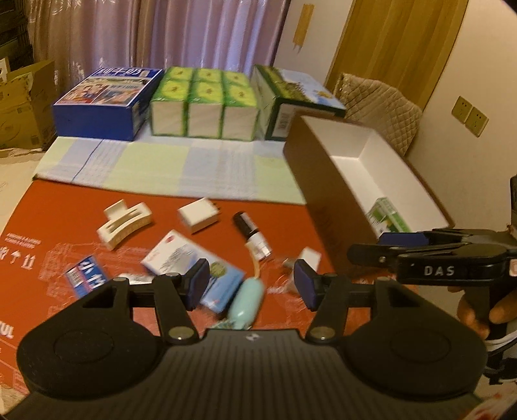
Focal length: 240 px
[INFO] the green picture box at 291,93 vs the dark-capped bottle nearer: the dark-capped bottle
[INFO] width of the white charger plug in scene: 57mm
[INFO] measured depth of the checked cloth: 456mm
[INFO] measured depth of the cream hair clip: 335mm
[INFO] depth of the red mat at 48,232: 294mm
